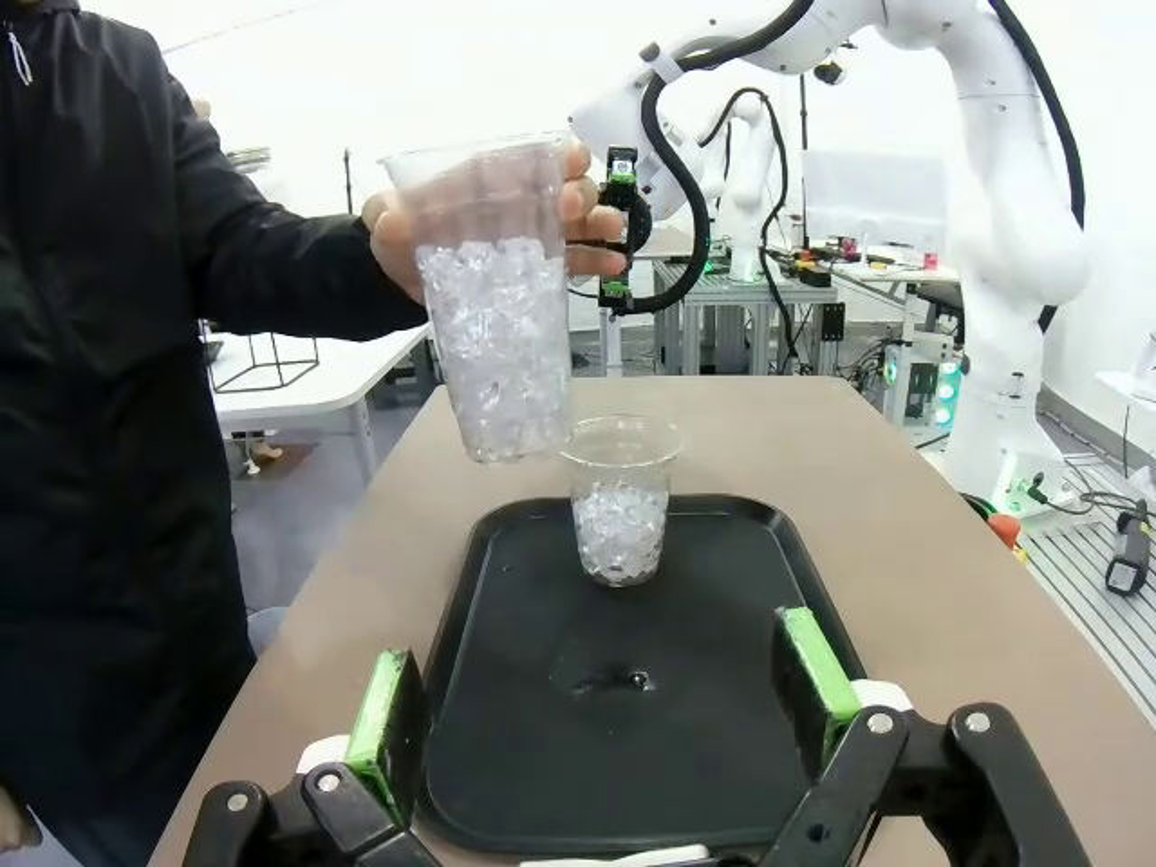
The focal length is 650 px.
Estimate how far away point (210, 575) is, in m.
0.461
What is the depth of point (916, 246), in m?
2.137
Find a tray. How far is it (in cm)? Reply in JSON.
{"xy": [723, 725], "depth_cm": 34.6}
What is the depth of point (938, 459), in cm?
86.9
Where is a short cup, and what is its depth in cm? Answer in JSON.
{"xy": [618, 504], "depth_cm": 43.3}
